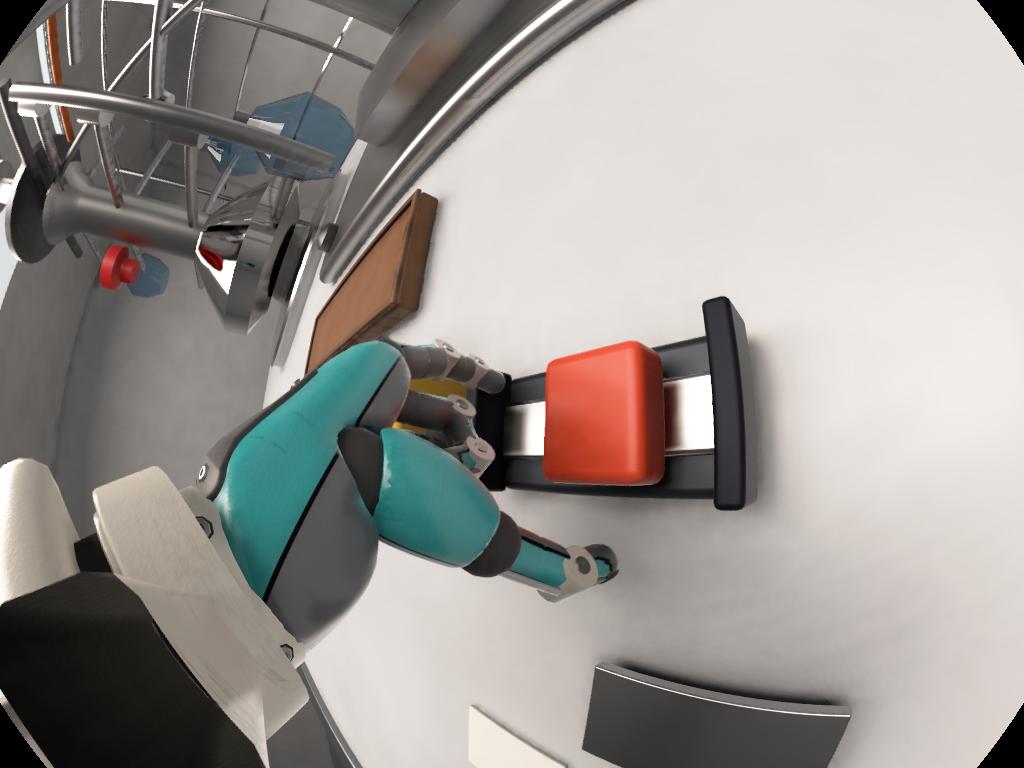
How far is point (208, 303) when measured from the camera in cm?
341.9

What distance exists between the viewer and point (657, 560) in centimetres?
10.2

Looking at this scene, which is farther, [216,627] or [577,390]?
[577,390]

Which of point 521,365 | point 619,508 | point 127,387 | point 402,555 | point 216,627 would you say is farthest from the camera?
point 127,387

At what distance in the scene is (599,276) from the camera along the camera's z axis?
0.146 metres

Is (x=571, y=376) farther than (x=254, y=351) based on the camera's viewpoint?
No

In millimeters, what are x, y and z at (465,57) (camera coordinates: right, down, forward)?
(-53, -375, 297)

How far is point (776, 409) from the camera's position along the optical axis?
0.278ft

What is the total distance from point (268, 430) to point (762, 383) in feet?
0.390

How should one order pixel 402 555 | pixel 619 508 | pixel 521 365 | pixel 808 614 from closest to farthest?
1. pixel 808 614
2. pixel 619 508
3. pixel 521 365
4. pixel 402 555

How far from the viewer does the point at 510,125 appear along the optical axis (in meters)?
0.239

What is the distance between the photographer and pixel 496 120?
0.261 m

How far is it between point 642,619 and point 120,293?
5612 mm

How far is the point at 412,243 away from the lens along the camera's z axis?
279 millimetres

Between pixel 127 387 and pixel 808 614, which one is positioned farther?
pixel 127 387

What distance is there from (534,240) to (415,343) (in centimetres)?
12.9

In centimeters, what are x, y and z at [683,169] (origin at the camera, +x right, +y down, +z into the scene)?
(7.1, -8.8, 12.0)

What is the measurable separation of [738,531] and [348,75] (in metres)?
4.278

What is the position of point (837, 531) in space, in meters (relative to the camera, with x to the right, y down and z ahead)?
(0.086, 0.039, 0.063)

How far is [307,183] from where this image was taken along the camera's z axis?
395.7cm

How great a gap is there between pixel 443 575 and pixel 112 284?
5.450 ft

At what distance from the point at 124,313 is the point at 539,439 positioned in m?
5.429

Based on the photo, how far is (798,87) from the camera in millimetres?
78
